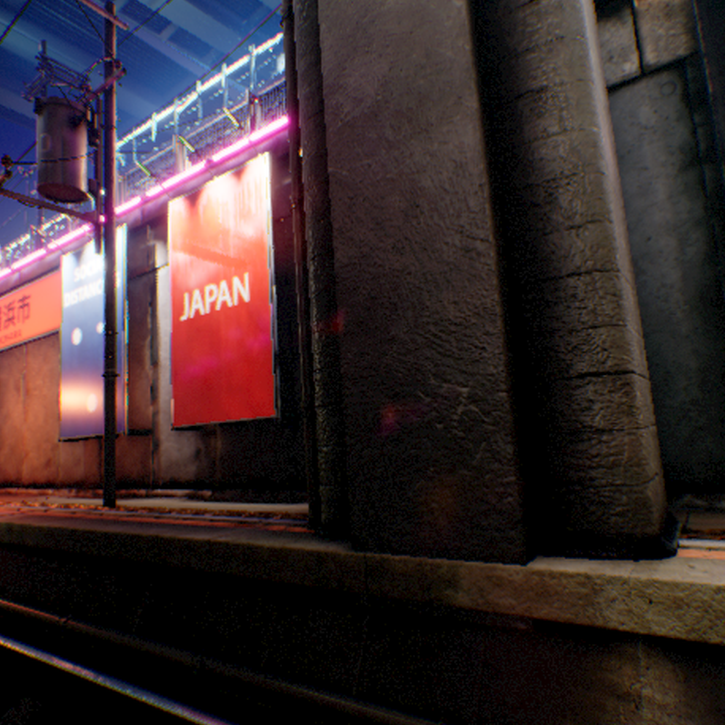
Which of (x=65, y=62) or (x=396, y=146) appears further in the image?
(x=65, y=62)

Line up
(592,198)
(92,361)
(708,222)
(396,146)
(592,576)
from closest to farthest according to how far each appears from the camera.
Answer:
1. (592,576)
2. (592,198)
3. (396,146)
4. (708,222)
5. (92,361)

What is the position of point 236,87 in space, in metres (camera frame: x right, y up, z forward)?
(-11.59, 25.26, 46.60)

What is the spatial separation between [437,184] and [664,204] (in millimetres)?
3128

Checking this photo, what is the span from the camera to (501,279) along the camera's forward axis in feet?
13.2

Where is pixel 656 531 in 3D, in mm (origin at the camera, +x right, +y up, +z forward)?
(2133, -1225, 3692)

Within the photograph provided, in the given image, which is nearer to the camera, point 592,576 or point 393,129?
point 592,576

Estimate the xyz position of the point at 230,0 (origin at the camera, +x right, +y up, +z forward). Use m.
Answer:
(-8.97, 24.52, 34.36)

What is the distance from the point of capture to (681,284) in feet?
18.2

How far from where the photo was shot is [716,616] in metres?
2.93

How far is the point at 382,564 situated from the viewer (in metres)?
4.19

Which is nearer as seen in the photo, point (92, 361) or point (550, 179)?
point (550, 179)

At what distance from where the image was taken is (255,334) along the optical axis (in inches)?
324

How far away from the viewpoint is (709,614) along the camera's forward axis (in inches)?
116

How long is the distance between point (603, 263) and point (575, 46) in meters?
1.84

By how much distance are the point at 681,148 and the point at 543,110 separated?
8.33 feet

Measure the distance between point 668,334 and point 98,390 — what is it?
34.3 feet

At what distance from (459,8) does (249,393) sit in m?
5.89

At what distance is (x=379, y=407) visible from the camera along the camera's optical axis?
4383mm

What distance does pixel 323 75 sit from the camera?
5049 mm

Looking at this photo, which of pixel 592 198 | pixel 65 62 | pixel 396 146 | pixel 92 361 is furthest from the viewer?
pixel 65 62

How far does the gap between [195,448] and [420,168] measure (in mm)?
7525

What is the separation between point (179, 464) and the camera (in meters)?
10.1
